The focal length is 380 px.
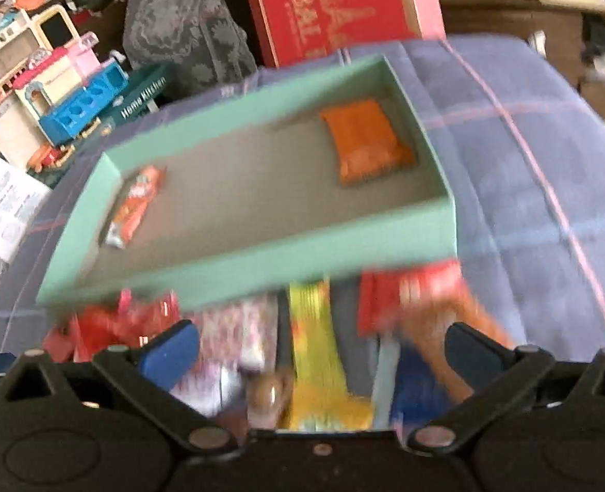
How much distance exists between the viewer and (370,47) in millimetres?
525

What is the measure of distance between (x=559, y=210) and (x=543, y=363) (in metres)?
0.241

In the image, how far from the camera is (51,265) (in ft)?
1.106

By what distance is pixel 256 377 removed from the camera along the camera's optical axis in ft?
0.798

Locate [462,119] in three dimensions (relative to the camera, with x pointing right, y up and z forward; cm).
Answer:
(16.3, 12.8, 35.1)

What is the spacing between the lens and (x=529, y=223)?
255 millimetres

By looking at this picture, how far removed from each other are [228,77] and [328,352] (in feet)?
3.300

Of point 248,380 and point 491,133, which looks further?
point 491,133

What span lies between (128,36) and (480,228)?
50.45 inches

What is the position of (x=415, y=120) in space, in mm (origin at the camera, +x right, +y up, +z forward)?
(91, 101, 286)

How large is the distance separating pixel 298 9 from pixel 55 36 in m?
0.769

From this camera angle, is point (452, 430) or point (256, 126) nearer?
point (452, 430)

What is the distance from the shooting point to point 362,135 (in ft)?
1.138

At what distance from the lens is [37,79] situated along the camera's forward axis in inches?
30.25

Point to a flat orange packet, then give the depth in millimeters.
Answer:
(366, 139), 341 millimeters

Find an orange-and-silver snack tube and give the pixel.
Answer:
(133, 206)

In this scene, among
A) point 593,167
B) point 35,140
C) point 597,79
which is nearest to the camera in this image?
point 593,167

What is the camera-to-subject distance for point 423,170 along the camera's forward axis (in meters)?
0.313

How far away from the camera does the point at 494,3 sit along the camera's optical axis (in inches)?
21.09

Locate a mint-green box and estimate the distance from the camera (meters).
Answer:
(255, 268), 0.266 meters
